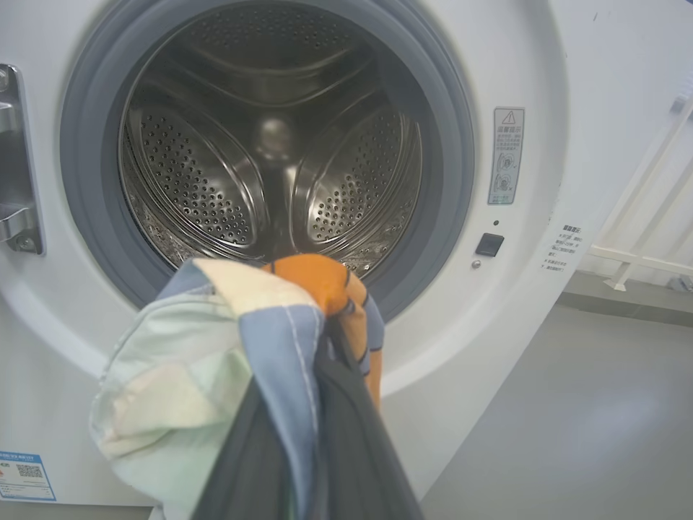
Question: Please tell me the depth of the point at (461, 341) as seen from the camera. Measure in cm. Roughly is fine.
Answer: 39

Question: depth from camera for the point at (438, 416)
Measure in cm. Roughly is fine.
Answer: 45

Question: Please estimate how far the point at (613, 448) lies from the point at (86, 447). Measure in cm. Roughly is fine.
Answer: 103

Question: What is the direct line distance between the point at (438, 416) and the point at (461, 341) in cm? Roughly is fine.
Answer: 12

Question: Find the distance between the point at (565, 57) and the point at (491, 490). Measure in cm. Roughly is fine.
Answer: 69

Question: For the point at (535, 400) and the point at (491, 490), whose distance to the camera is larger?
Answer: point at (535, 400)

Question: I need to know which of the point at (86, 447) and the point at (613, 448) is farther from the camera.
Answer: point at (613, 448)

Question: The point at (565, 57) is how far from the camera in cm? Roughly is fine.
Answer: 26

